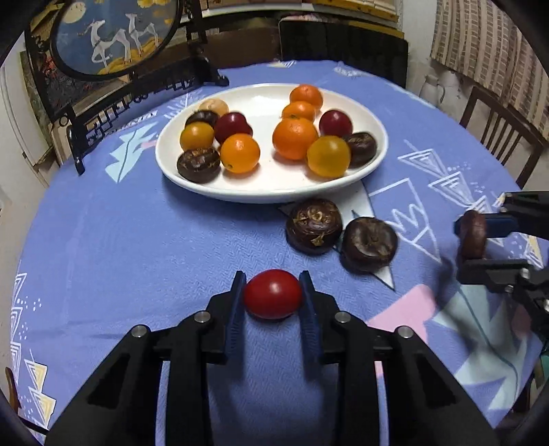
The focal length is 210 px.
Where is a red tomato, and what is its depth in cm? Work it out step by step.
Position in the image: (273, 293)
Edge pixels: (272, 269), (272, 319)
Size in pixels = 319 - 269 = 50 px
Physical size ≈ 2.7 cm
Depth = focal length × physical size / size in pixels = 210 × 2.7 / 50 = 11.3 cm
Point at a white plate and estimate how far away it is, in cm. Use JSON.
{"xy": [275, 182], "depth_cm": 18.2}
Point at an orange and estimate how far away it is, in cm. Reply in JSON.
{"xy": [294, 135], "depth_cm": 17.2}
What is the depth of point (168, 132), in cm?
20.8
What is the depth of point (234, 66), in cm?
91.2
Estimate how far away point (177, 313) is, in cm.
12.3
